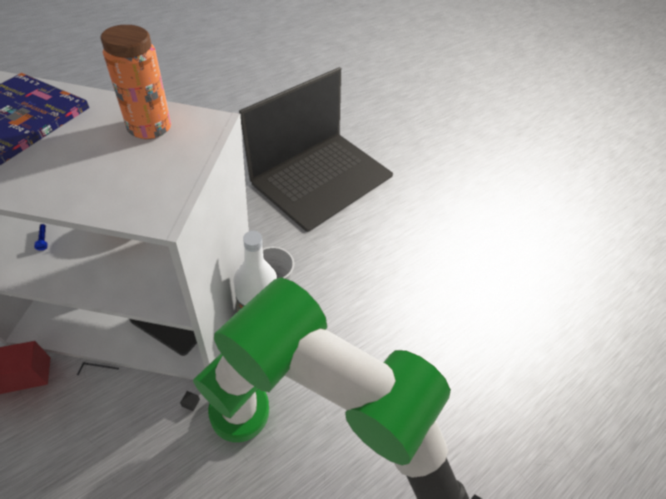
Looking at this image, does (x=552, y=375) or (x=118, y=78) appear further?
(x=552, y=375)

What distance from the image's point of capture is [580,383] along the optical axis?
93.8cm

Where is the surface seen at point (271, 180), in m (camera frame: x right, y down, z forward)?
(-0.166, -0.188, 1.207)

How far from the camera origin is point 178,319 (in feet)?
2.273

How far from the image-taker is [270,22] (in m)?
1.785

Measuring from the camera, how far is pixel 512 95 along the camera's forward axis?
1628 mm

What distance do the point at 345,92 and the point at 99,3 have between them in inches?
42.03

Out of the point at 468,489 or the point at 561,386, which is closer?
the point at 468,489

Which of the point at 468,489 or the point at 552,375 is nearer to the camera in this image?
the point at 468,489

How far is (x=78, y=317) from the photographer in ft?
2.971

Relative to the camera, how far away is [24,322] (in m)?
0.887

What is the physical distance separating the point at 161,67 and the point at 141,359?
3.521 feet

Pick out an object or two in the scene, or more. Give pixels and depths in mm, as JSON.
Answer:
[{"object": "laptop", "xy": [306, 152], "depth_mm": 1294}, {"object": "block", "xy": [190, 401], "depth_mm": 812}, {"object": "bolt", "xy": [41, 240], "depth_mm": 736}, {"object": "jar", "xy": [136, 80], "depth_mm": 554}]

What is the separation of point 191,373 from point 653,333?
3.394 feet

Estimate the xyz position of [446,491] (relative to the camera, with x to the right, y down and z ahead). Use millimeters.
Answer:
(126, 269, 495)

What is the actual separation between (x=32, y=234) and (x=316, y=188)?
660mm

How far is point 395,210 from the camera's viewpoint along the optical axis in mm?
1200

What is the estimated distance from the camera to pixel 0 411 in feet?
2.598
